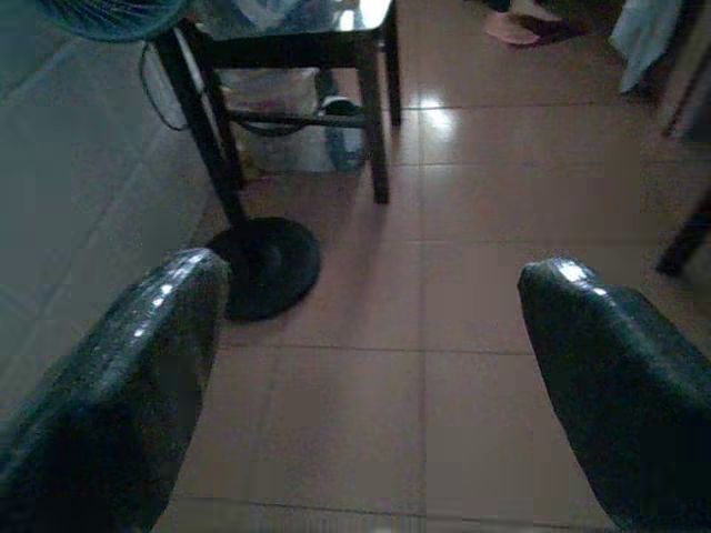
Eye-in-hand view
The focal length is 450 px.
Checking: how far is the point at x=220, y=285 from my camera right now (inches)?
Answer: 3.6 inches
Tell me the distance from the viewpoint to the point at x=591, y=319. In inches, please.
Answer: 2.9 inches
Is the distance from the camera to the point at x=452, y=344 smaller than the distance from the camera to the point at x=188, y=345?
Answer: no
